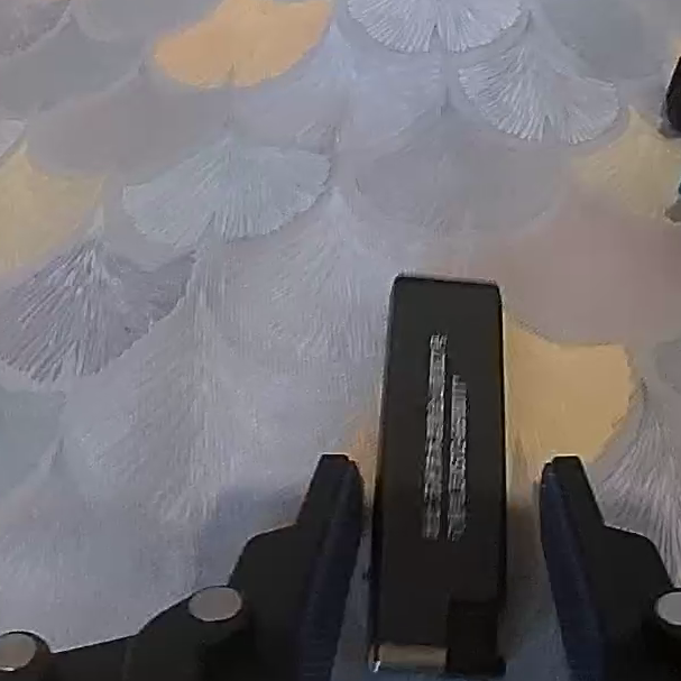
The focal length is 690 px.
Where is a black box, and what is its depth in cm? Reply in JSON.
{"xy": [442, 443], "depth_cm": 12.2}
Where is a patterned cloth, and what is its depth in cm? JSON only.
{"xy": [6, 312], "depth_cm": 13.7}
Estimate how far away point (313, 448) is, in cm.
13.1
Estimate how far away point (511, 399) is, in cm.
14.3
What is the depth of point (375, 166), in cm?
17.9
